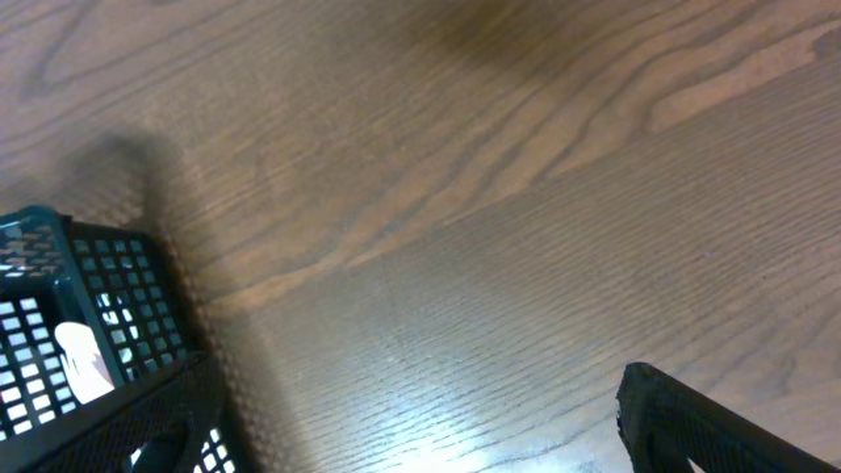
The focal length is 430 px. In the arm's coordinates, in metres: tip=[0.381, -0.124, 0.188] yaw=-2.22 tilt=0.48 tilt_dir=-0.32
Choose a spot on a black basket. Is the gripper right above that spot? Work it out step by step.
Black basket: at (86, 276)
Going straight down, the gripper lands at: (466, 292)
Offset right in the picture ~ -0.219 m
Offset up in the picture ~ 0.012 m
Picture right, in the arm's axes = (cos(yaw), sin(yaw)) = (cos(-2.22), sin(-2.22)) = (-0.605, -0.797)
Picture up, in the arm's axes = (-sin(yaw), cos(yaw)) = (0.797, -0.605)
Move = offset right * picture right + offset up * picture up = -0.219 * (-0.605, -0.797) + 0.012 * (0.797, -0.605) = (0.142, 0.167) m
New position = tip + move = (0.381, -0.124) + (0.142, 0.167) = (0.523, 0.043) m
Length of the move = sqrt(0.142**2 + 0.167**2) = 0.219 m
Lined up (within 0.02 m)? 0.219 >= 0.02, so no
